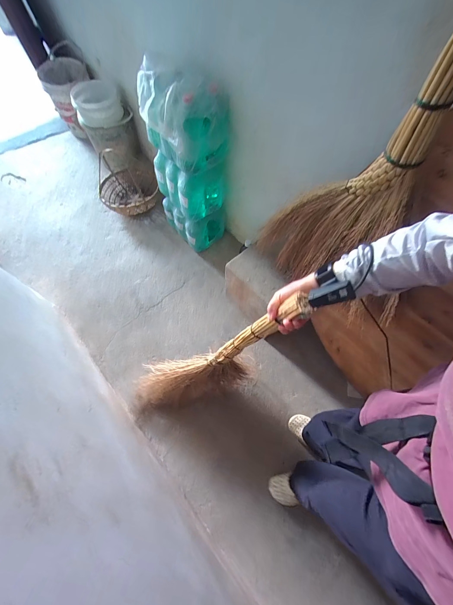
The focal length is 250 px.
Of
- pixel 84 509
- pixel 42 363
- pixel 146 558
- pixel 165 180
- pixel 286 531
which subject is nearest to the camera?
pixel 84 509

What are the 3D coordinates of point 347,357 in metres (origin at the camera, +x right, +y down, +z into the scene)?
(0.511, 0.231, 1.054)

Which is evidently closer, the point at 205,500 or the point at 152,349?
the point at 205,500

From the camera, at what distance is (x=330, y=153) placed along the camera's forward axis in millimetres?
865

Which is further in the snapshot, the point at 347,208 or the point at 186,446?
the point at 186,446

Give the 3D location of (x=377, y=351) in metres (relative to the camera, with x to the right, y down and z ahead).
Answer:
(0.562, 0.181, 0.927)

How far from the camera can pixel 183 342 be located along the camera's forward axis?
1.257 m

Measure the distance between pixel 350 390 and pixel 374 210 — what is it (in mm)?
864

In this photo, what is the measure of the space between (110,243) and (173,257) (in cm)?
40.4

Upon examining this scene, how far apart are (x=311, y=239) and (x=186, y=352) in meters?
0.793

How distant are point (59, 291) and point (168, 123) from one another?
3.196 ft

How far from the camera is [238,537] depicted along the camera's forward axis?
938 mm

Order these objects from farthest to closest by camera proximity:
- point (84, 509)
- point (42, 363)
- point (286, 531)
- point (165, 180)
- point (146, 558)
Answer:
1. point (165, 180)
2. point (286, 531)
3. point (42, 363)
4. point (146, 558)
5. point (84, 509)

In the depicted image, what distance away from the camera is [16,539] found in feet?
1.083

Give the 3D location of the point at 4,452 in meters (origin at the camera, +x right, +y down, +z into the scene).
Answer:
(-0.360, 0.244, 0.405)

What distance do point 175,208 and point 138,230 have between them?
0.342 m

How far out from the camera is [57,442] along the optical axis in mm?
535

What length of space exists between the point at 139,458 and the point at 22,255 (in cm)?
132.2

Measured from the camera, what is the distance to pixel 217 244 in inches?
56.09

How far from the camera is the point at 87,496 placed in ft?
1.658

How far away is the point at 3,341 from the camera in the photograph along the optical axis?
62.2 centimetres

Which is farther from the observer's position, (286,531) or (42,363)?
(286,531)

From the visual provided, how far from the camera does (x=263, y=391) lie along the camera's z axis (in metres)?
1.149
